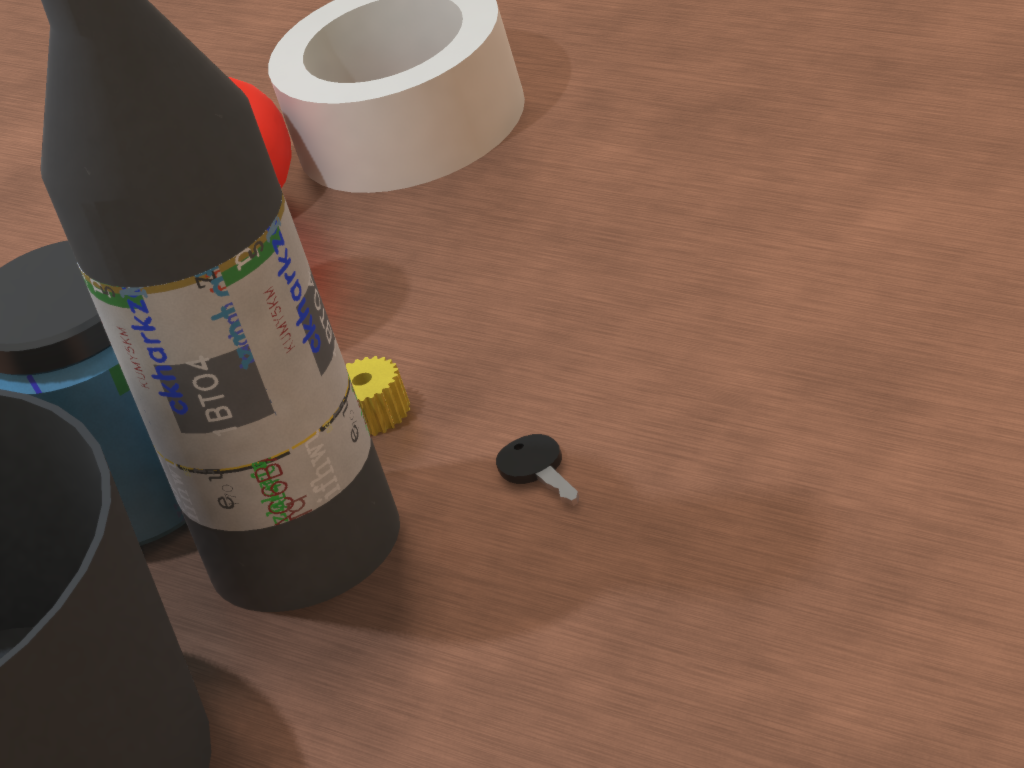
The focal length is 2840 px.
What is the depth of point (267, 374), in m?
0.997
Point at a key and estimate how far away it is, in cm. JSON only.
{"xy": [535, 465], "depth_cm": 108.0}
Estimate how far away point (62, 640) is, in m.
0.898
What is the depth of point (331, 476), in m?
1.031
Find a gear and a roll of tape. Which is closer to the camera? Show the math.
Gear: pixel (379, 392), depth ~ 112.1 cm
Roll of tape: pixel (404, 108), depth ~ 125.4 cm
Depths: 112.1 < 125.4
Closer to the camera: gear
